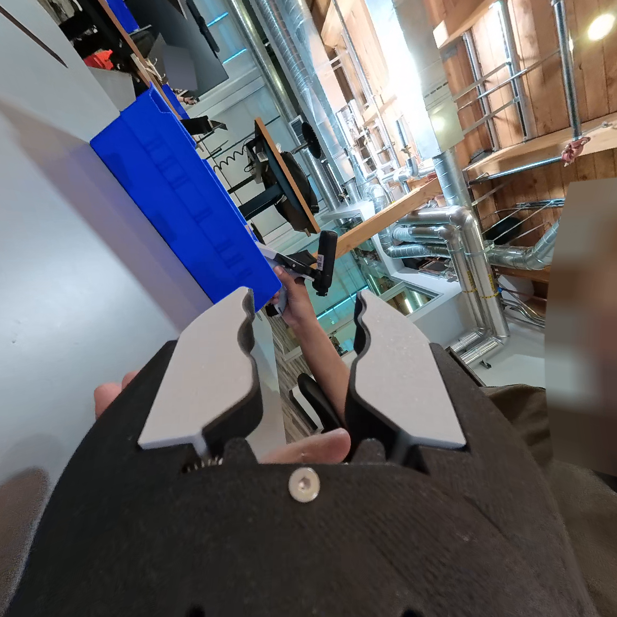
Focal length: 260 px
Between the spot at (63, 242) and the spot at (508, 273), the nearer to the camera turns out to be the spot at (63, 242).
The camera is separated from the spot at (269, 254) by 17.8 inches.
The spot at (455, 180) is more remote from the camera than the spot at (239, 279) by 86.2 inches.
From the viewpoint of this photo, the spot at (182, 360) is 3.3 inches away.
